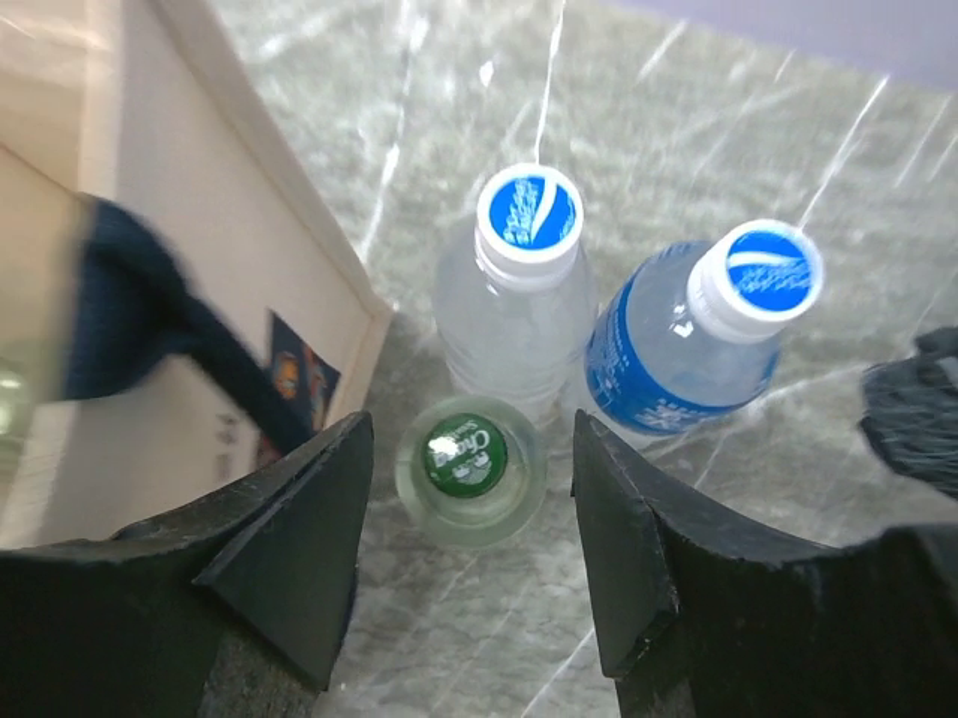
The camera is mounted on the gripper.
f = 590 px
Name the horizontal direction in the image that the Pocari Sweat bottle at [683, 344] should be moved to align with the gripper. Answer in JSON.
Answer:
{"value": "left"}
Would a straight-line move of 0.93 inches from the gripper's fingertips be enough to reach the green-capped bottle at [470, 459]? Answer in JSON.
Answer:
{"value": false}
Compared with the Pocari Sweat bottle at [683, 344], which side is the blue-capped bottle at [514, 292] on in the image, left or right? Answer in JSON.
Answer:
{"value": "left"}
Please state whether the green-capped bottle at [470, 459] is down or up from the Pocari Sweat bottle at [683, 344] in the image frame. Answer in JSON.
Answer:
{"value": "down"}
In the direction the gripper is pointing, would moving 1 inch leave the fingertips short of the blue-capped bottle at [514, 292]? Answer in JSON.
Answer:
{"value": true}
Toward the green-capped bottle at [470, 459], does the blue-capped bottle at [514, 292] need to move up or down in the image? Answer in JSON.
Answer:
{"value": "down"}
